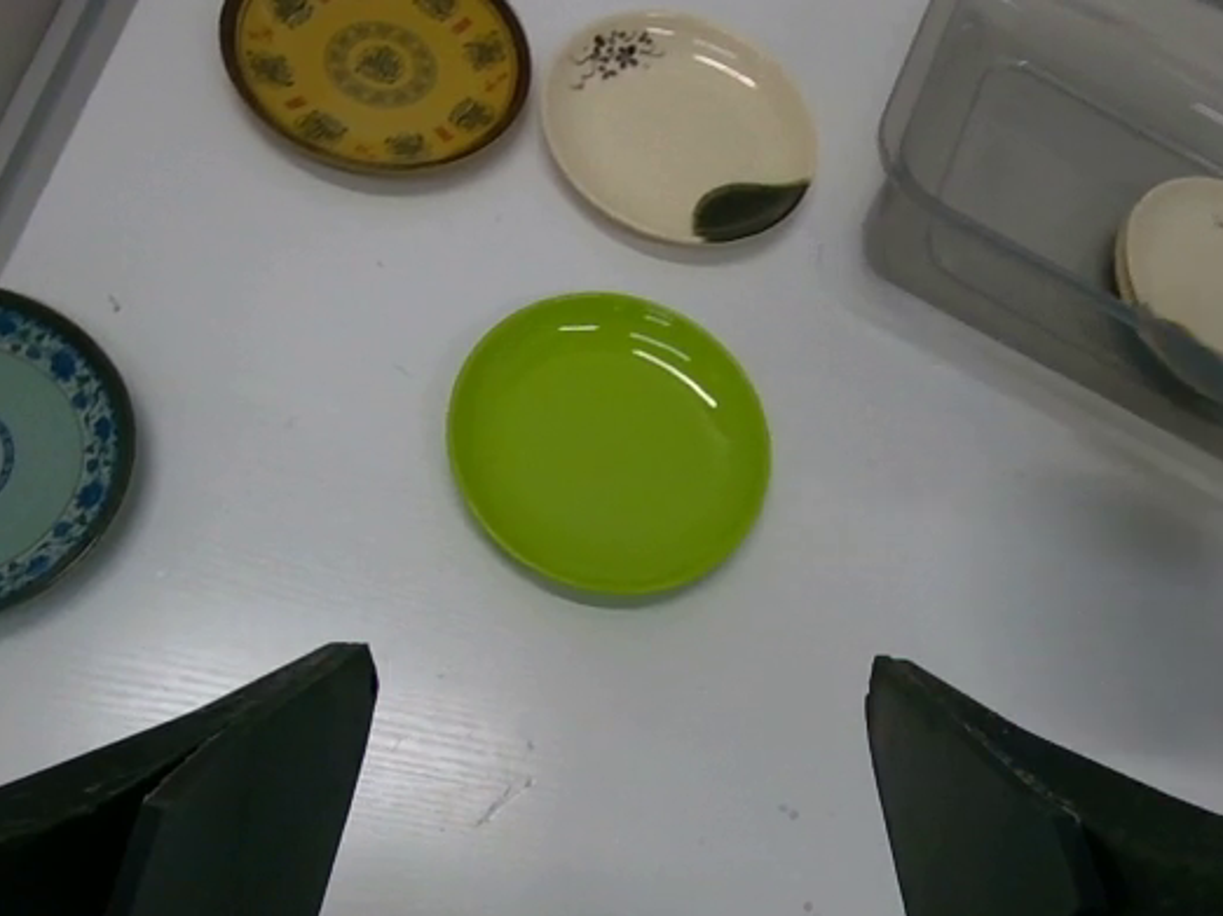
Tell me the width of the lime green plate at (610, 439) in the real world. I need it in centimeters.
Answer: That'd be about 15.0cm.
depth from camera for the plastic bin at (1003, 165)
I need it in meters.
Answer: 0.549m from the camera.
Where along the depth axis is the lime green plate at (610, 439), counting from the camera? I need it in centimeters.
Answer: Maybe 43.3cm.
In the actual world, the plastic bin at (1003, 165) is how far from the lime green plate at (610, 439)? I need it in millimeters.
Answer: About 317mm, straight-line.
